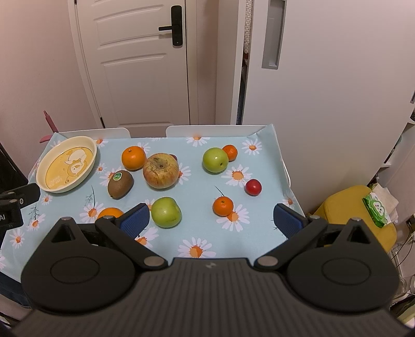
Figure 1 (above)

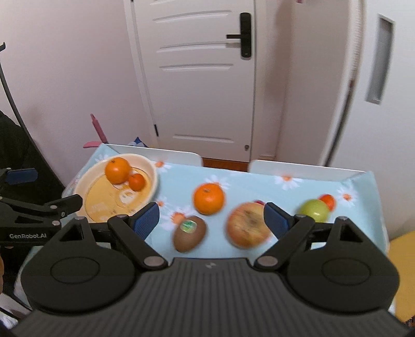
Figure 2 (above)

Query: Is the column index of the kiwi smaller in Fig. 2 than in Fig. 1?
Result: no
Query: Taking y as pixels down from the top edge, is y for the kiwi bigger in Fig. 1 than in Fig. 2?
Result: no
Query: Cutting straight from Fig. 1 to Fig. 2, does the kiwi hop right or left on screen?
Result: right
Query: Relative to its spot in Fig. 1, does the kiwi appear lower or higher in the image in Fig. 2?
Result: lower
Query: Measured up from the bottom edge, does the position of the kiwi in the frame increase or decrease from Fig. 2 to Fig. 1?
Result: increase
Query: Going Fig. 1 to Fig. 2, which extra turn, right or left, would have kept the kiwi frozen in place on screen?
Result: right
